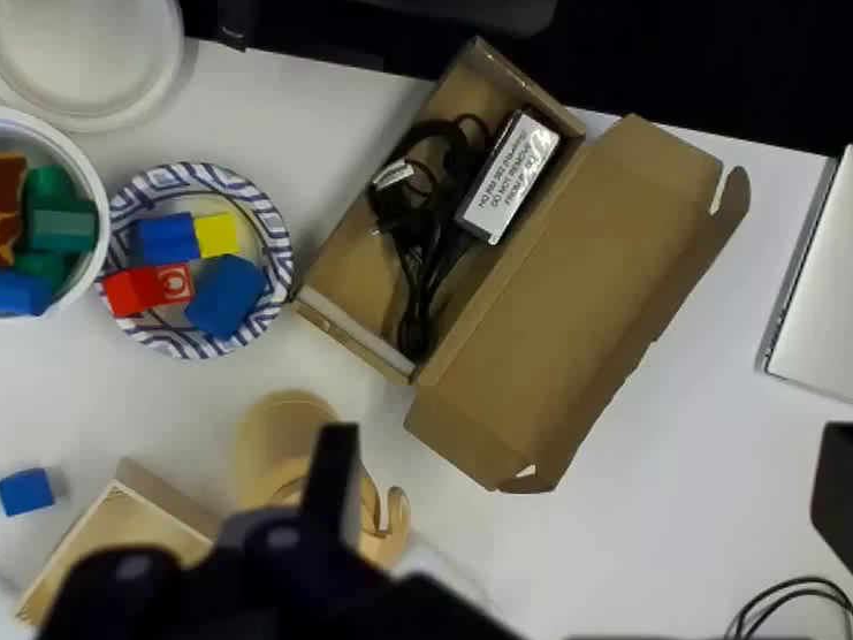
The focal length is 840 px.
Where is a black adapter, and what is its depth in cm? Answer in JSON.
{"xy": [472, 227], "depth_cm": 69.1}
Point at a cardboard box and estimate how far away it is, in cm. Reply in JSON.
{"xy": [576, 302], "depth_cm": 74.4}
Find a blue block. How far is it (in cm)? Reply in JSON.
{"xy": [25, 490], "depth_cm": 67.1}
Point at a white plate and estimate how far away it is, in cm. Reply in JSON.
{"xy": [70, 37], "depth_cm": 63.4}
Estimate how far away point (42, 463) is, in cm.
68.3
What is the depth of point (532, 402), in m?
0.752
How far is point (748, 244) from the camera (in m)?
0.800
